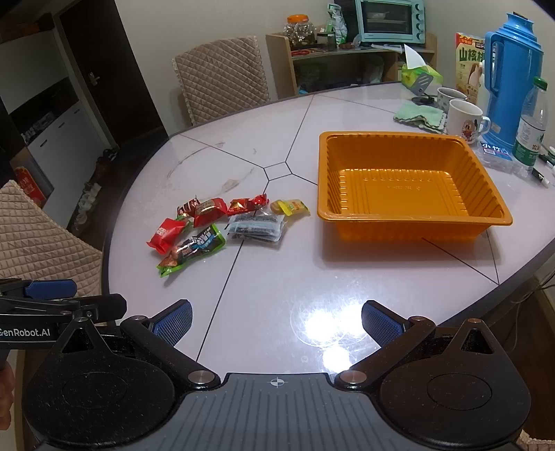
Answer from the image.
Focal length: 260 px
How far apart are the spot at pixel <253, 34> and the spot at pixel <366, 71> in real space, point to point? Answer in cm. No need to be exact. The distance is about 70 centimetres.
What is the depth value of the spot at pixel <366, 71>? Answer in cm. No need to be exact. 125 centimetres from the camera.
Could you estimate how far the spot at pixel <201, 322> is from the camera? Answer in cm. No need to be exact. Somewhere near 31 centimetres.
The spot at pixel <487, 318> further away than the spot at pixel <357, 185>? no
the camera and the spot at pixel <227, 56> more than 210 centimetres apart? no
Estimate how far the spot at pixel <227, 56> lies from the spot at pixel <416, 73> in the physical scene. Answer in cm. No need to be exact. The distance is about 89 centimetres.
